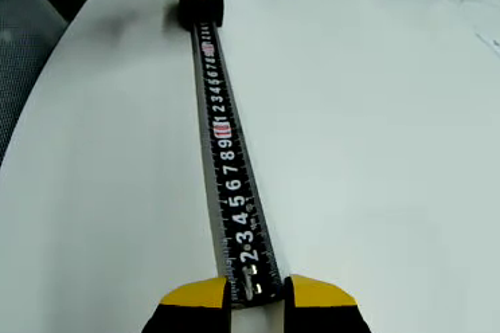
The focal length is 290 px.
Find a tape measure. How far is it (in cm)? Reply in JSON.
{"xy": [242, 236], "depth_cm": 13.1}
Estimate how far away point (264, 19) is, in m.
0.29
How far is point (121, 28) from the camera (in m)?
0.30
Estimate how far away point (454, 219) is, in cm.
13.7
